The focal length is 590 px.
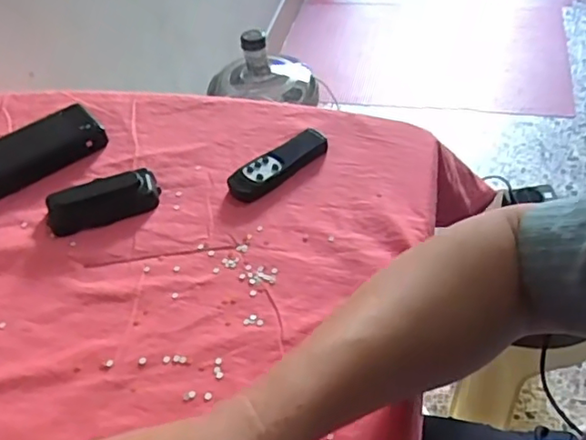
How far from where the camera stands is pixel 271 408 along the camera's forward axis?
0.969 ft

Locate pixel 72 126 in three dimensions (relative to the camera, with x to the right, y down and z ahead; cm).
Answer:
(-24.9, -10.5, 66.7)

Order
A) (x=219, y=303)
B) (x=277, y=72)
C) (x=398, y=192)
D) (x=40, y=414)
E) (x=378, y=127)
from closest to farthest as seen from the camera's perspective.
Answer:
1. (x=40, y=414)
2. (x=219, y=303)
3. (x=398, y=192)
4. (x=378, y=127)
5. (x=277, y=72)

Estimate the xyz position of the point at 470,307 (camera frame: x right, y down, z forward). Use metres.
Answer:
(0.115, 0.057, 0.383)

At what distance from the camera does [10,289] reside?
537 millimetres

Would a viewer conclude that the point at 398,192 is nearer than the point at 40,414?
No

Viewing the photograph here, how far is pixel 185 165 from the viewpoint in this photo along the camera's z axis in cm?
63.2

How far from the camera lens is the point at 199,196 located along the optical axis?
59.7cm

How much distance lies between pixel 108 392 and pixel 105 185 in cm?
21.5

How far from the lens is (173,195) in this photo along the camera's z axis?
1.981 ft

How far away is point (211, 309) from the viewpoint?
50.0 cm

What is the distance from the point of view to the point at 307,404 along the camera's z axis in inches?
11.86

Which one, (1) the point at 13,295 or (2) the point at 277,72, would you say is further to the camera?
(2) the point at 277,72

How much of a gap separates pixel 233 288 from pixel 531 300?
0.799ft

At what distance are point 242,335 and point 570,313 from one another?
24.4 cm

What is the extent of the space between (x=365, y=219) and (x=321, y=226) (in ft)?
0.14

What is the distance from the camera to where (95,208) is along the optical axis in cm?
57.8

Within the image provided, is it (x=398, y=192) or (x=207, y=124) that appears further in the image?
(x=207, y=124)

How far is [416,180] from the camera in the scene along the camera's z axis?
1.938 feet

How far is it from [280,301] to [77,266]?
19.7 centimetres

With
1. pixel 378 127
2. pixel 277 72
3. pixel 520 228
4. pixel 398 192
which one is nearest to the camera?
pixel 520 228

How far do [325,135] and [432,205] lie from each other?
0.471ft

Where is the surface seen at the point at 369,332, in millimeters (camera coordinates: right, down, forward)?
(44, 64, 340)
